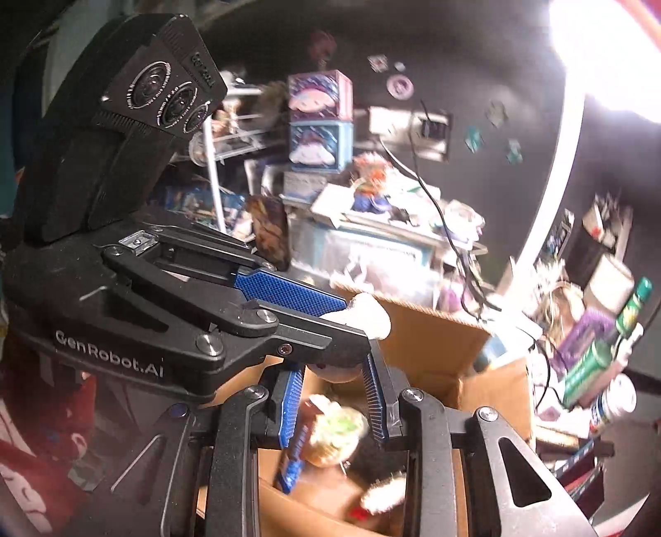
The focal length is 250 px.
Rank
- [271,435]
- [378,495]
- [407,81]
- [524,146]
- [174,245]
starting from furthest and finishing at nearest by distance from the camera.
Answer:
[407,81], [524,146], [378,495], [174,245], [271,435]

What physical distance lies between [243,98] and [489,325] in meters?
0.555

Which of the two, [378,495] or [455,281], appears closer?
[378,495]

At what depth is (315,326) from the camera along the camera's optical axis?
0.317 feet

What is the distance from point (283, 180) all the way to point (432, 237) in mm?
332

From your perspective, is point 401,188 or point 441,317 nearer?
point 441,317

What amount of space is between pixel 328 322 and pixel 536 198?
49.9cm

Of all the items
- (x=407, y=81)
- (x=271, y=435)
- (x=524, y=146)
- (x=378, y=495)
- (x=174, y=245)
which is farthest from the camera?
(x=407, y=81)

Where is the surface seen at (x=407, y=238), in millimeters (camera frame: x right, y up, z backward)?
(116, 65, -365)

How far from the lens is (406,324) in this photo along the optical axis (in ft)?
0.635

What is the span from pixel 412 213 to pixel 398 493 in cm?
36.2

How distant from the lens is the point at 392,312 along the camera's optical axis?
193 millimetres

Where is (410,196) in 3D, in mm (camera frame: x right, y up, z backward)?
(142, 151, -418)

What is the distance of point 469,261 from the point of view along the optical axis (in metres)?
0.301

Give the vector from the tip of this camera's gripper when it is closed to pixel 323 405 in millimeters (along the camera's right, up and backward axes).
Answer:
(-7, -77, -84)

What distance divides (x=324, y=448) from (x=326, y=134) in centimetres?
43.3

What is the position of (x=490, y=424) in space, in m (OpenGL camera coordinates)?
(0.051, -0.045, -0.059)

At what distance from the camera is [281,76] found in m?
0.445

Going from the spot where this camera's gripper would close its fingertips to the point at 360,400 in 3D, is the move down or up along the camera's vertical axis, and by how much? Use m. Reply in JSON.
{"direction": "down", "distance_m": 0.090}

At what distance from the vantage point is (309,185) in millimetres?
418

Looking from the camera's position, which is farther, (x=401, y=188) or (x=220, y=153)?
(x=401, y=188)

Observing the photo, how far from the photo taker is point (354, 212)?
1.265 ft

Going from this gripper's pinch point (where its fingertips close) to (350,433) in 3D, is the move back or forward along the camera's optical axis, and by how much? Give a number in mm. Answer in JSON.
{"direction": "forward", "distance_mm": 69}

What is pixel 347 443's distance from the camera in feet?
0.654

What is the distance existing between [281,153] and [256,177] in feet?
0.264

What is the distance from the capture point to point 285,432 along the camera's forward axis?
0.223 ft

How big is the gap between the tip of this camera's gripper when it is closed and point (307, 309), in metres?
0.026
